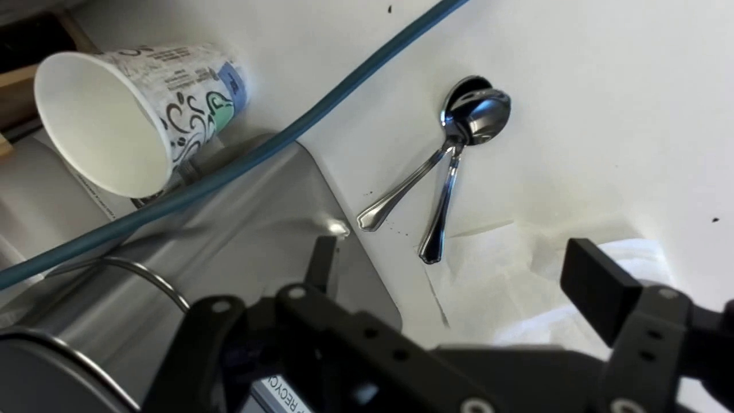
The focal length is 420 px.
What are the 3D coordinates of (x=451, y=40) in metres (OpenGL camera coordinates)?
(0.052, 0.106, -0.266)

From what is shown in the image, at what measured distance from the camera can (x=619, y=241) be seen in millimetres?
302

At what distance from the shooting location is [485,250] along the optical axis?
0.34 meters

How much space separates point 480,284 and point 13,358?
303mm

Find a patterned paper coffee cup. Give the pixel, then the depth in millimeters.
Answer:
[200, 100], 264 millimeters

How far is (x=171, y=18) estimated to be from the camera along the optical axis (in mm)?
317

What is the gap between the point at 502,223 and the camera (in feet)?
1.07

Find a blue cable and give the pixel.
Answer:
[321,112]

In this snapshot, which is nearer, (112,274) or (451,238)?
(112,274)

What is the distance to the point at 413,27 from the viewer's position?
0.24 meters

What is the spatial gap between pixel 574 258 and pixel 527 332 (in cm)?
23.9

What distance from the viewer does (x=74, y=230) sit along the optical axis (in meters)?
0.41

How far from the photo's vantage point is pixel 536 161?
0.955 feet

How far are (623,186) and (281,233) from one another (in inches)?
9.15

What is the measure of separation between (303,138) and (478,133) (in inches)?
5.42

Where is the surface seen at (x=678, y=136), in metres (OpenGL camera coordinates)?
(0.188, 0.044, -0.256)

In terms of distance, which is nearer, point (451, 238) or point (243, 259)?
point (243, 259)

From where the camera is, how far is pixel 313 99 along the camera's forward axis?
317 mm

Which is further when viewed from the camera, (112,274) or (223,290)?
(223,290)
